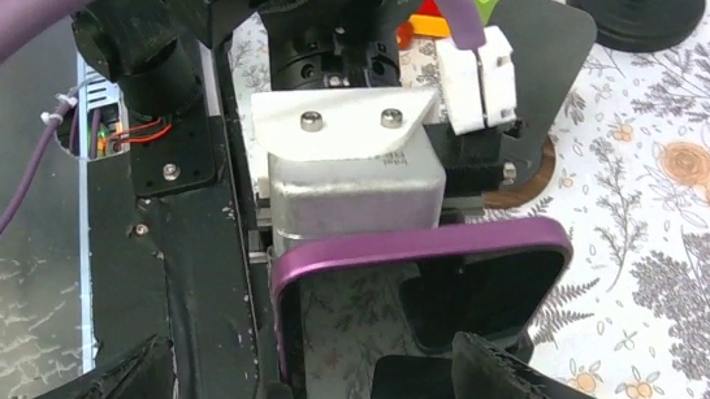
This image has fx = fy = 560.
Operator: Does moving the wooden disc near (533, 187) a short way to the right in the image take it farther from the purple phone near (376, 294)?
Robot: Yes
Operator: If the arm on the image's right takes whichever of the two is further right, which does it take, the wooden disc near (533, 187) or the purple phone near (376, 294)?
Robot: The wooden disc
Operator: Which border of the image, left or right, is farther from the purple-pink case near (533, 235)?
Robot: Left
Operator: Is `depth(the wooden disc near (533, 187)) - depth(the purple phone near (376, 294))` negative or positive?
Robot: Positive
